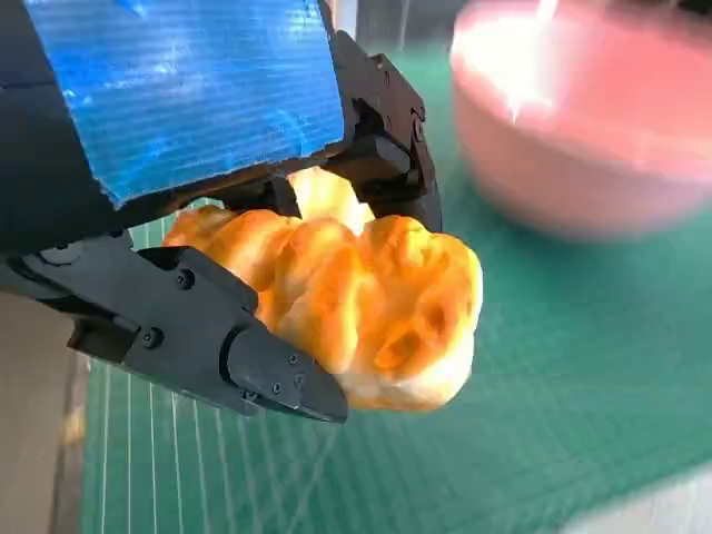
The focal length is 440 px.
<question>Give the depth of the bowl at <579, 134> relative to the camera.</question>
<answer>Maybe 8.2 in.</answer>
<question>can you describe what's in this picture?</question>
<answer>a black robot gripper with a blue patch on it is holding a golden-brown piece of bread above a green mat with lines on it, with a blurry pink bowl nearby.</answer>
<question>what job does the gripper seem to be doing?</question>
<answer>it seems to be picking up or moving a piece of bread, maybe to put it in the pink bowl.</answer>
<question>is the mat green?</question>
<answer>yes, the mat is green.</answer>
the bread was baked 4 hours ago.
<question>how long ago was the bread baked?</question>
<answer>4 hours ago</answer>
